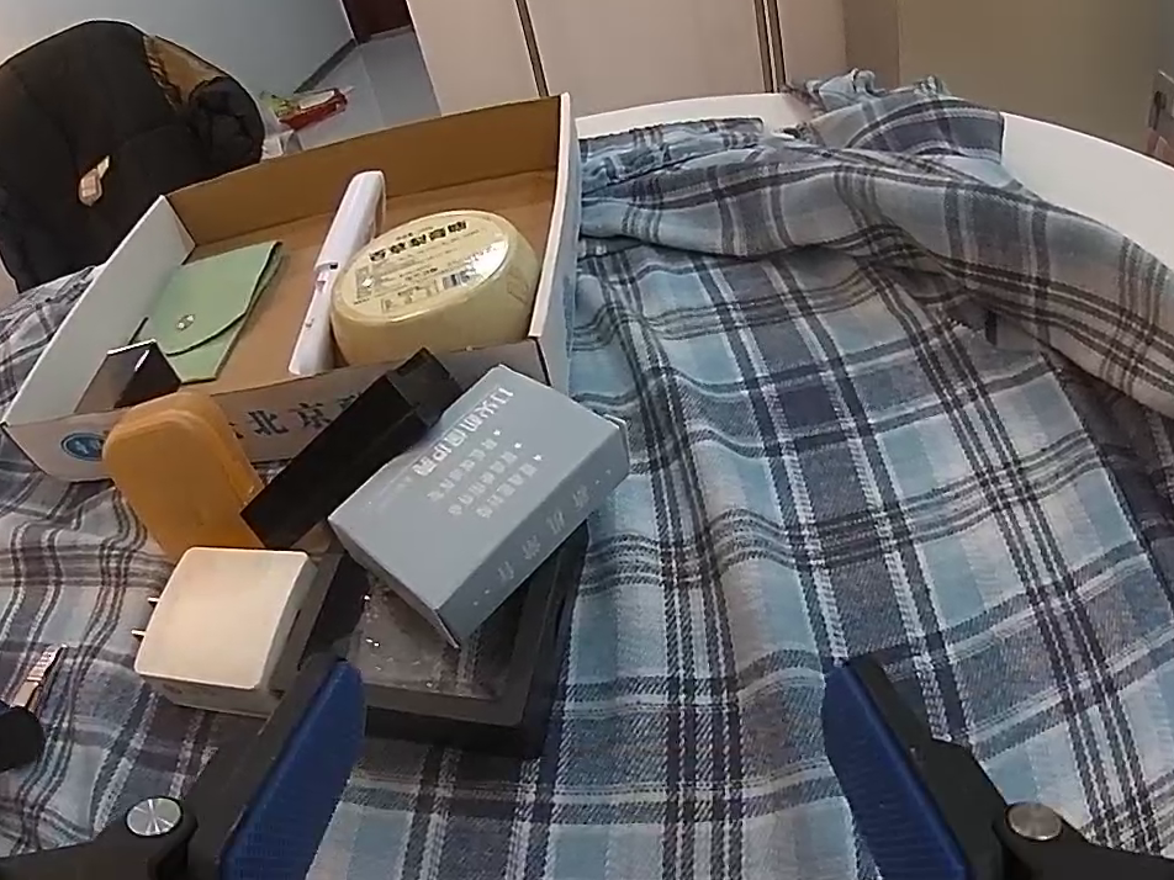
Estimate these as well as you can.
**Question:** Which 3D move takes the plaid cloth at x=935, y=424 to the cardboard box at x=511, y=163, stated as camera left/right, up/down and forward/back distances? (Unit: m)
**Answer:** 0.144 m to the left / 0.137 m up / 0.139 m forward

**Question:** Should the grey-blue box at x=455, y=524 go down or up in the frame in order to reach the cardboard box at x=511, y=163?
**Answer:** up

**Question:** Toward which side of the frame must the grey-blue box at x=455, y=524 be moved to get to the plaid cloth at x=935, y=424? Say left or right.
**Answer:** right

**Question:** Tell me whether the grey-blue box at x=455, y=524 has to head closer to the camera or farther from the camera to reach the cardboard box at x=511, y=163.
**Answer:** farther

